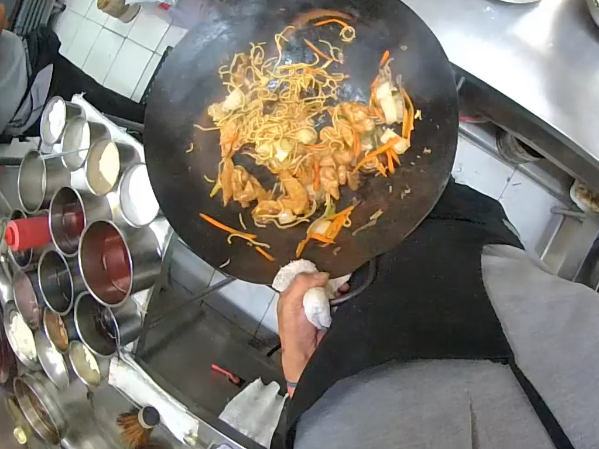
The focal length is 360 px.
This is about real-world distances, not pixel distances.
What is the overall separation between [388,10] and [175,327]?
1.107 m

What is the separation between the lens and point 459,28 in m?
0.488

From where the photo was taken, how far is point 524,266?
292 millimetres

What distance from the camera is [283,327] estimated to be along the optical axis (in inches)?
16.20

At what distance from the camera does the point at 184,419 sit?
70.7cm

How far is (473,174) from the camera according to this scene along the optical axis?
1255 millimetres

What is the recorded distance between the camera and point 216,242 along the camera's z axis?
19.43 inches

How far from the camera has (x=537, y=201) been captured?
3.859 feet

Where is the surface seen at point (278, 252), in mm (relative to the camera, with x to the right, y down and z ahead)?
(-28, 38, 487)

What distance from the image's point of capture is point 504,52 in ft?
1.565

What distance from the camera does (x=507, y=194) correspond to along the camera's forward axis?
1214mm

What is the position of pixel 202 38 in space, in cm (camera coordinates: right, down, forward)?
(-16.7, -28.2, 49.8)

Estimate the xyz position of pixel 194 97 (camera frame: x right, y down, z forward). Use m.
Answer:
(-0.172, -0.192, 0.527)
